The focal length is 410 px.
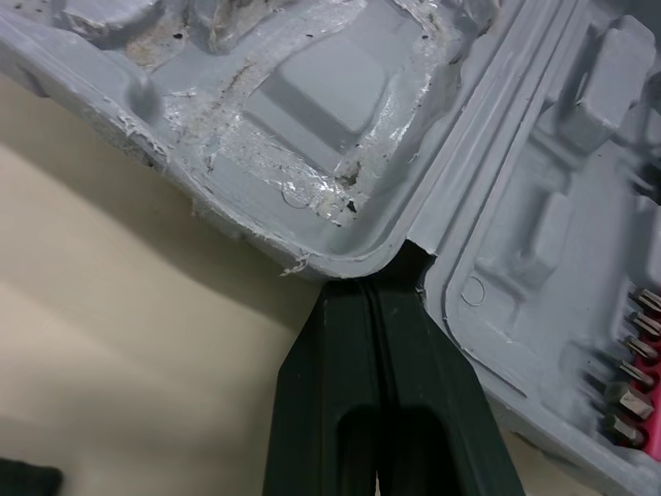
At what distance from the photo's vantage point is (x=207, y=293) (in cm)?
9.3

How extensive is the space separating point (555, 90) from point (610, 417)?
0.094m

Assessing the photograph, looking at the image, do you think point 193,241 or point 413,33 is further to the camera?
point 413,33

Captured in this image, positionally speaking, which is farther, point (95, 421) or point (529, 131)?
point (529, 131)

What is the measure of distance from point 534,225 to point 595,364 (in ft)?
0.129

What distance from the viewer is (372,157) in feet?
0.354

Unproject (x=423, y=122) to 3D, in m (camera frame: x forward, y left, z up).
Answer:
(0.115, -0.026, 0.036)

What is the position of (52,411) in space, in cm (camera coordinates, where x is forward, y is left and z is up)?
(7.9, 5.5, -3.2)

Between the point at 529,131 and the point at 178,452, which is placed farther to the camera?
the point at 529,131

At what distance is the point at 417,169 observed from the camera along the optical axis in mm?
96

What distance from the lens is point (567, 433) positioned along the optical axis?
0.085m

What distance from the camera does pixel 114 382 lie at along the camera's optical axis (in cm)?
8.3

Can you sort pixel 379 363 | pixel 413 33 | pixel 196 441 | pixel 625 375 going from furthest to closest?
pixel 413 33
pixel 625 375
pixel 196 441
pixel 379 363

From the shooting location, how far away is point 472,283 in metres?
0.101

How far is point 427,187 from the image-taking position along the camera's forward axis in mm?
94

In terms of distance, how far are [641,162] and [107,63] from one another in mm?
160

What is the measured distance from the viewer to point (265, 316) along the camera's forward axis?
3.74 inches

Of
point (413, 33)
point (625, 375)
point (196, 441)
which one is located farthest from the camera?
point (413, 33)

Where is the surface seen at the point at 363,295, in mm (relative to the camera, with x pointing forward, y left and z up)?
(80, -6, -9)

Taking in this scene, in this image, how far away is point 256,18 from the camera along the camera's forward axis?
4.28 inches

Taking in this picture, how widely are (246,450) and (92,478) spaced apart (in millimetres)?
29

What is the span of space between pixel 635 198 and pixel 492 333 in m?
0.075

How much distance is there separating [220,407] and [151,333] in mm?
22
